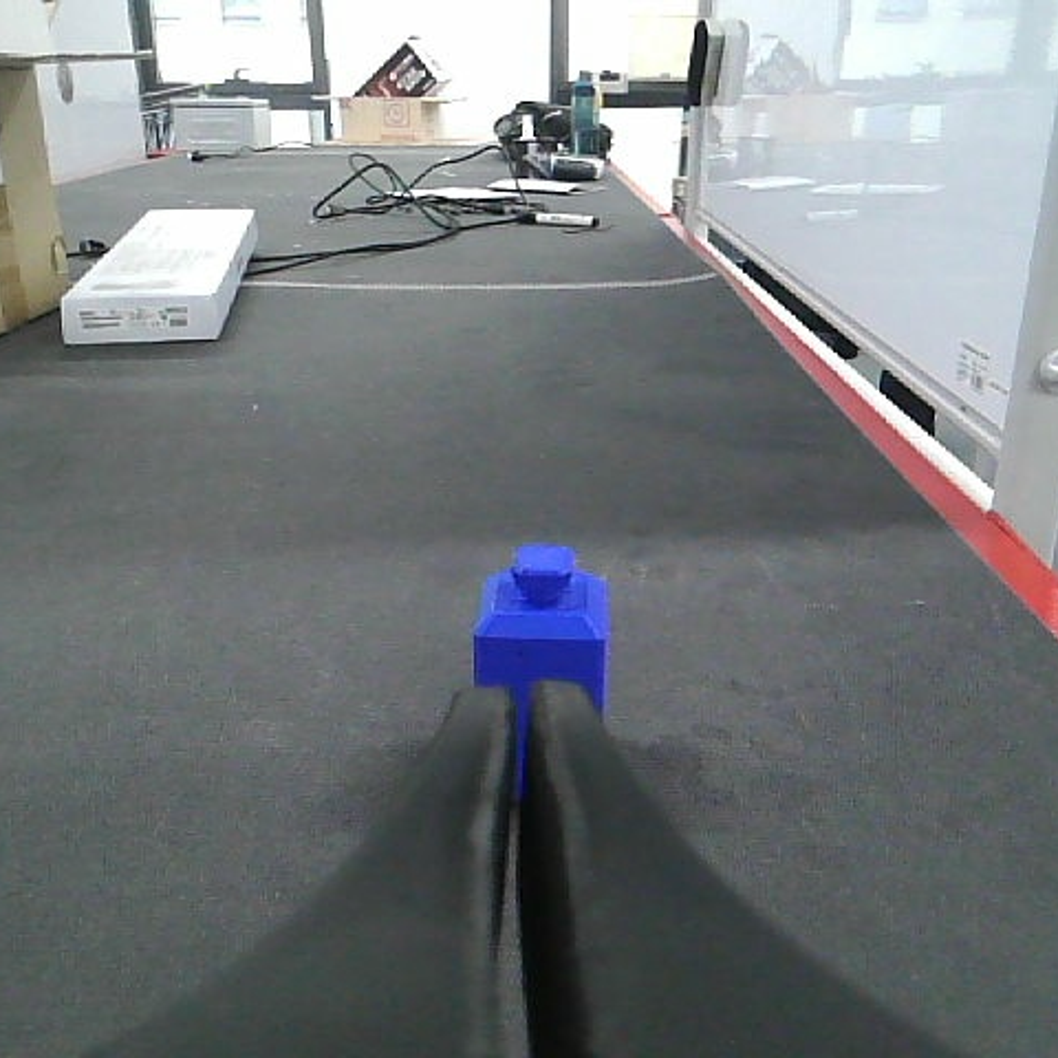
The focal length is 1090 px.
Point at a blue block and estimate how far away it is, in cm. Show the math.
Pixel: (545, 616)
Endpoints: (474, 661), (607, 661)
Size in pixels = 607 - 474 = 133 px
Physical size ≈ 4.6 cm
Depth = focal length × physical size / size in pixels = 1090 × 4.6 / 133 = 37.7 cm
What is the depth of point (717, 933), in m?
0.07
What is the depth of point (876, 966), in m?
0.34
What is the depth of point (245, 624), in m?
0.54
